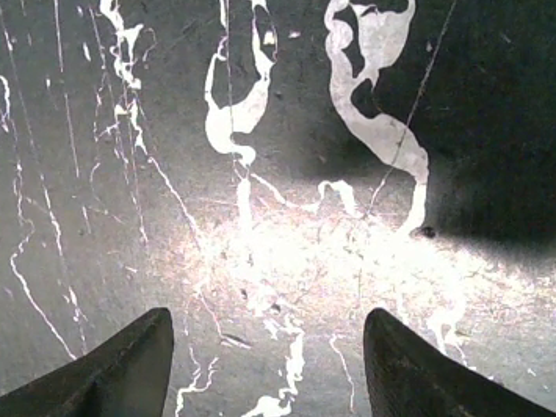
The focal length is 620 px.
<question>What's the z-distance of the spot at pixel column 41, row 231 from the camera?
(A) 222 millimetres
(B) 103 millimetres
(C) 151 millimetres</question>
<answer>(A)</answer>
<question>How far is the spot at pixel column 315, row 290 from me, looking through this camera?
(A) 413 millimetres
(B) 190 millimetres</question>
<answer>(B)</answer>
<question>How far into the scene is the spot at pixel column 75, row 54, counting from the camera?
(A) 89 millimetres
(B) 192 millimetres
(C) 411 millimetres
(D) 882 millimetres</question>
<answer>(B)</answer>
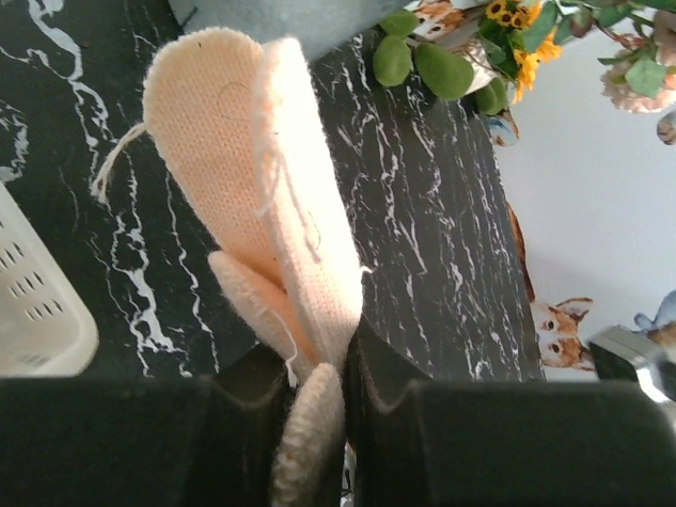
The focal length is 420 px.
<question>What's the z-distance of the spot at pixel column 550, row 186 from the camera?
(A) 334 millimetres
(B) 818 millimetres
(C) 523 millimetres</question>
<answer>(B)</answer>
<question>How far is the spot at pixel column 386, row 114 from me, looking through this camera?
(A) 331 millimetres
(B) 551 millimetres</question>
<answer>(B)</answer>
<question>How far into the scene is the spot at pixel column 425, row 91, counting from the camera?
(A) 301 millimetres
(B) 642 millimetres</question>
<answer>(B)</answer>
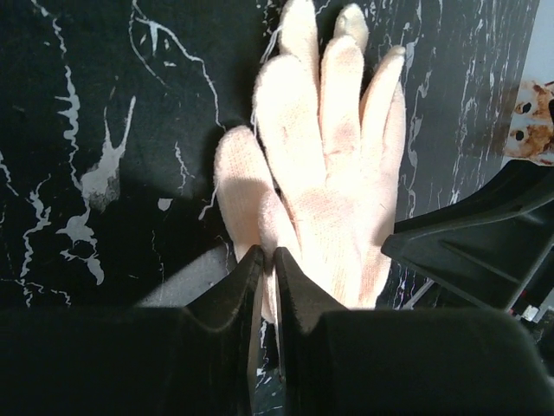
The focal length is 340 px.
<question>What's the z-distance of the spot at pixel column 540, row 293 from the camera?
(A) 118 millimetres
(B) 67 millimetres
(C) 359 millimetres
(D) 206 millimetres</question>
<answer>(D)</answer>
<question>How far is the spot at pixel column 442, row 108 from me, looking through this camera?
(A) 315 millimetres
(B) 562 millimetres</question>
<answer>(A)</answer>
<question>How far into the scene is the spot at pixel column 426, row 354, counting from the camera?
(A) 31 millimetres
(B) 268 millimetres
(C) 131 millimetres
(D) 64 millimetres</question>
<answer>(A)</answer>
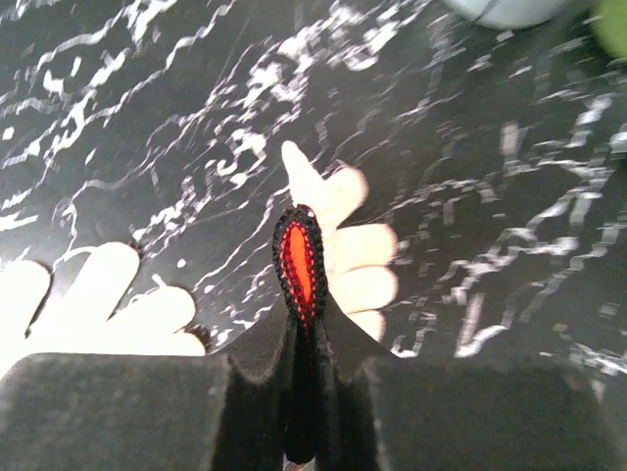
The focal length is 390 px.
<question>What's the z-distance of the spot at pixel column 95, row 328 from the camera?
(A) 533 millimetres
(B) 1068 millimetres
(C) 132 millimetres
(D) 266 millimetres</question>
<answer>(D)</answer>
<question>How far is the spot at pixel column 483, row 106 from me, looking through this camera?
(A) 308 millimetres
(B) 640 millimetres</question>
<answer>(A)</answer>
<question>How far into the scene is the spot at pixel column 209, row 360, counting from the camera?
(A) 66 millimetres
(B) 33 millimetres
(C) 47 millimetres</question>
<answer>(B)</answer>
